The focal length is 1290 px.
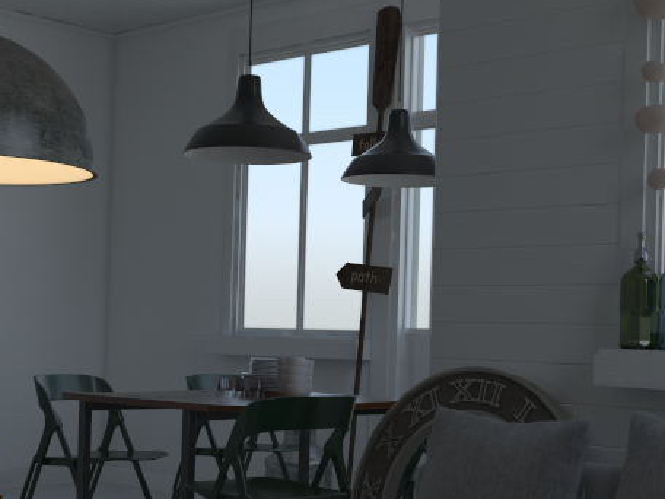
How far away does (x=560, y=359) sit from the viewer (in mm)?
4877

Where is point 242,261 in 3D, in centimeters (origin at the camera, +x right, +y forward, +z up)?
(-67, 959, -9)

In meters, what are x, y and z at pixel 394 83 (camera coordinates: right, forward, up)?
(0.41, 8.62, 1.09)

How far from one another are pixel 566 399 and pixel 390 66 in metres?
4.18

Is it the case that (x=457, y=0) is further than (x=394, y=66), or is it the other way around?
(x=394, y=66)

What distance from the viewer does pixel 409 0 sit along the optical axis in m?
8.58

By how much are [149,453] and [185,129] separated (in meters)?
3.75

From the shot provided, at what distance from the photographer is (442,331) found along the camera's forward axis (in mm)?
5259

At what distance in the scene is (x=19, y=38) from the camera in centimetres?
1005

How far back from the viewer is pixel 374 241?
340 inches

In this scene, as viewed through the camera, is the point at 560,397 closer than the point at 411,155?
Yes

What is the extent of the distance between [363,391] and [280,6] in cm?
287

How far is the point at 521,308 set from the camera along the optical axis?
16.4ft

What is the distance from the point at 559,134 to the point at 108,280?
20.6 feet

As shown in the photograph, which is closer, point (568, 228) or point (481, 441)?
point (481, 441)

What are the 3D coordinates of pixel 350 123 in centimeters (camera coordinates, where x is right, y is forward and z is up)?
(12, 897, 86)

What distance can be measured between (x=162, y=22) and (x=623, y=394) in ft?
21.3

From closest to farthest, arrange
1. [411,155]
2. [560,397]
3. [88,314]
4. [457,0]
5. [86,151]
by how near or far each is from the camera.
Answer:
1. [86,151]
2. [560,397]
3. [457,0]
4. [411,155]
5. [88,314]

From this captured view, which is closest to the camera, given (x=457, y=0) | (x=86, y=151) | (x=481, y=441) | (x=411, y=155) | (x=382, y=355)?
(x=86, y=151)

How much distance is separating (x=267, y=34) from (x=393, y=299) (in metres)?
2.29

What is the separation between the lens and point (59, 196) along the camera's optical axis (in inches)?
405

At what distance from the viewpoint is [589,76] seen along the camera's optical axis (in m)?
4.89

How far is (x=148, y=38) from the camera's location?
1043 centimetres
